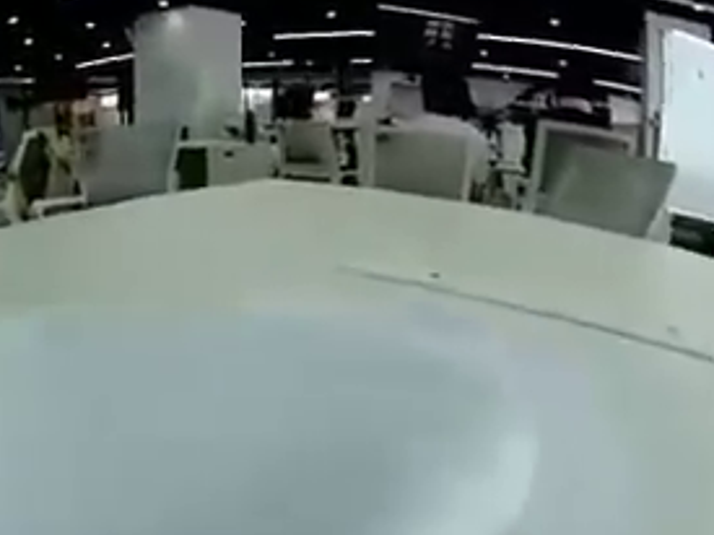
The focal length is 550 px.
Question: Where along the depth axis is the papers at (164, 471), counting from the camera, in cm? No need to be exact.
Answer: about 15 cm

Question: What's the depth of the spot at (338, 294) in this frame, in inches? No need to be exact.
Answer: about 14 in

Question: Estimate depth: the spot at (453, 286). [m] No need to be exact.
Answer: about 0.41 m

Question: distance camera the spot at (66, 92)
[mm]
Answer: about 4790 mm

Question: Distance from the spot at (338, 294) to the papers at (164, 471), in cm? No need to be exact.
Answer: about 22 cm

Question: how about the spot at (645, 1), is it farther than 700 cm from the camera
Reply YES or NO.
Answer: NO

